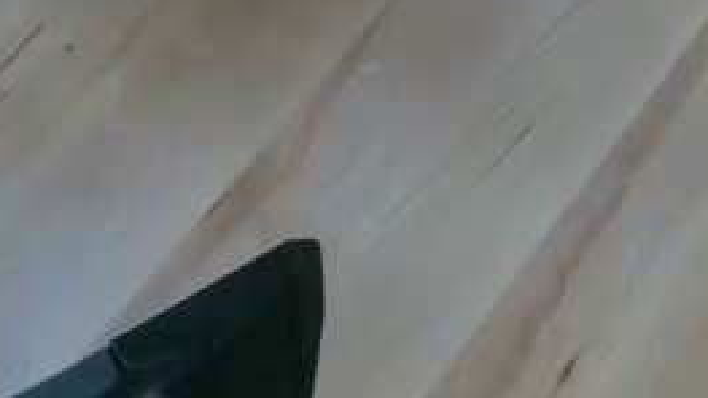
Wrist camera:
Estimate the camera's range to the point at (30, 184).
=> Approx. 0.274 m.
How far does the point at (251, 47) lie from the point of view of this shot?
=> Approx. 0.280 m.
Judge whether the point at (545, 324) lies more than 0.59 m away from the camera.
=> No.
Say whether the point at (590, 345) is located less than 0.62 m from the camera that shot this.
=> Yes.
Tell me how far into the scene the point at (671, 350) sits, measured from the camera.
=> Approx. 0.282 m.
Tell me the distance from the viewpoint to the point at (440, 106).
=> Approx. 0.282 m.
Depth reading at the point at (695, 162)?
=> Approx. 0.286 m.
